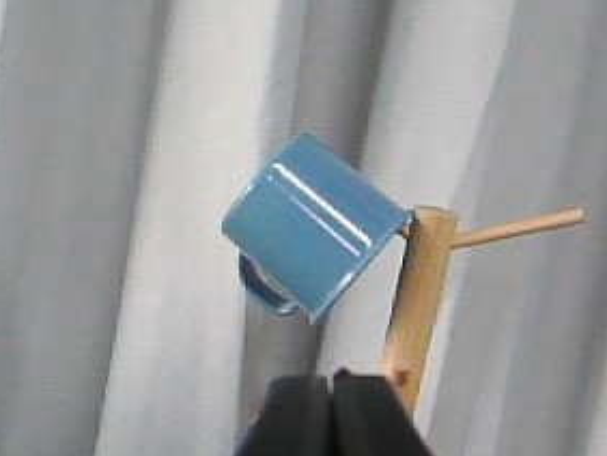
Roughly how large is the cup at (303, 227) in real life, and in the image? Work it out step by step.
True span ≈ 6.7 cm
Edges: (252, 181), (356, 275)
Span in pixels = sqrt((356 - 252)^2 + (275 - 181)^2) = 140 px
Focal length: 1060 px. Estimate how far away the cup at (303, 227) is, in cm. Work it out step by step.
Distance from the camera = focal length * true span / span in pixels = 1060 * 6.7 / 140 = 50.7 cm
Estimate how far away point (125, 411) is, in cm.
69.6
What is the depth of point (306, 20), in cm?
64.9
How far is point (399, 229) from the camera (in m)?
0.499
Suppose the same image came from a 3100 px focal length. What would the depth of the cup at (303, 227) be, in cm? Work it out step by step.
Distance from the camera = focal length * true span / span in pixels = 3100 * 6.7 / 140 = 148.4 cm
